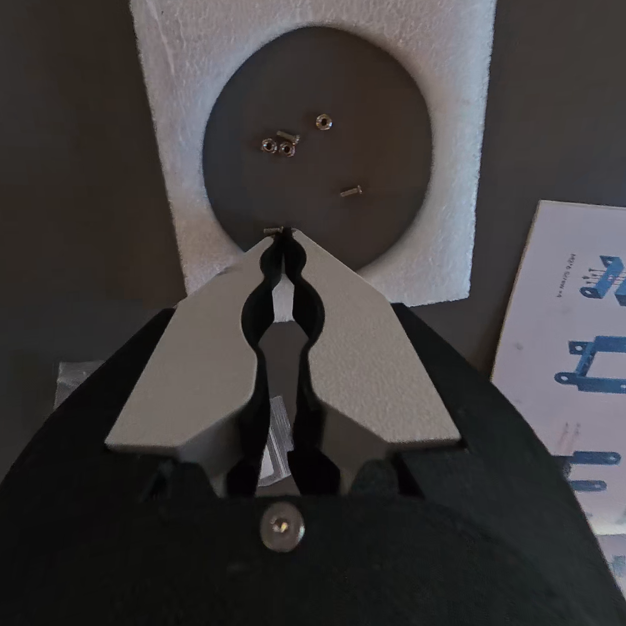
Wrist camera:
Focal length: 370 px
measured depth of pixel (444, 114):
13.0 cm
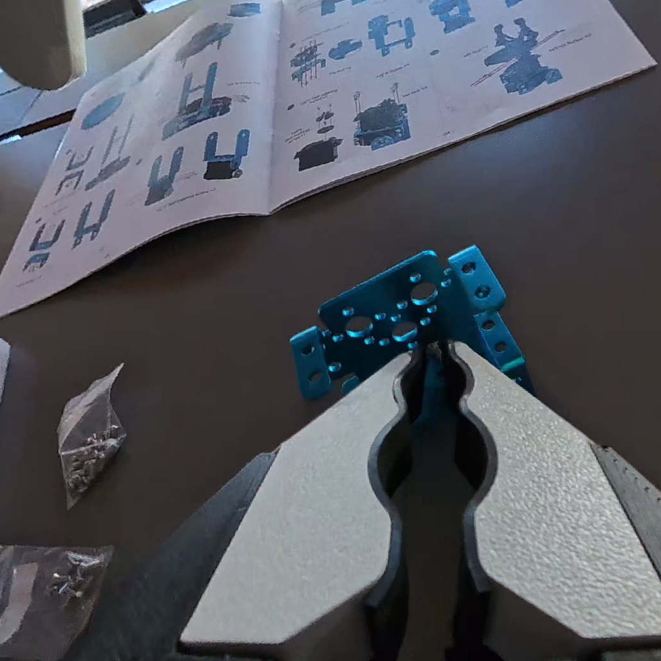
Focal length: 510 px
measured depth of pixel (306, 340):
15.2 cm
